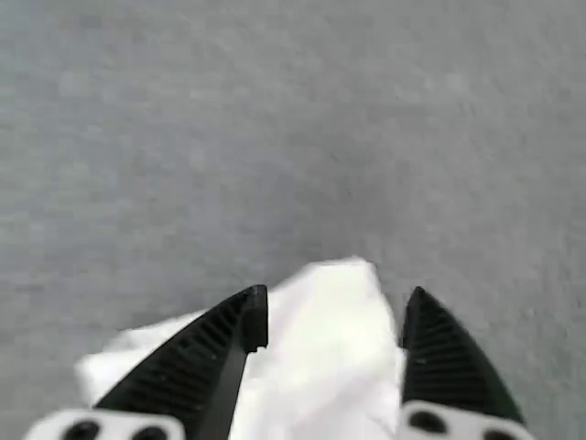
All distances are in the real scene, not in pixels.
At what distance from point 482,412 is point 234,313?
62mm

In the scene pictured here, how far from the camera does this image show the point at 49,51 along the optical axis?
0.26 m

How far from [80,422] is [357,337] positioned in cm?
21.0

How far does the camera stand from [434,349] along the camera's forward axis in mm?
96

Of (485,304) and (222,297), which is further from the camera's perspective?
(485,304)

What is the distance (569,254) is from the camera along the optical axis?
31.9 centimetres

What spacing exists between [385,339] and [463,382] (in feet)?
0.60

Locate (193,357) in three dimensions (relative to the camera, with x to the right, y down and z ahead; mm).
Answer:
(-20, 32, 94)

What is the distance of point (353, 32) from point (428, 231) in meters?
0.16

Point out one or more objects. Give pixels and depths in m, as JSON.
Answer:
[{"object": "white shirt", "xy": [320, 367], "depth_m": 0.251}]

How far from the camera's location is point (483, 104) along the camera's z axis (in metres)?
0.33

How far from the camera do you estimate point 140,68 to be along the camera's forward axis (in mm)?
267

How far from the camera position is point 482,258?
29.8 centimetres

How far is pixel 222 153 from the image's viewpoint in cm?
26.8

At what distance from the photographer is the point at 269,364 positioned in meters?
0.24

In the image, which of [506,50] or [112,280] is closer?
[112,280]

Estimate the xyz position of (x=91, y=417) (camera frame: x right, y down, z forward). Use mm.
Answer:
(-34, 35, 73)
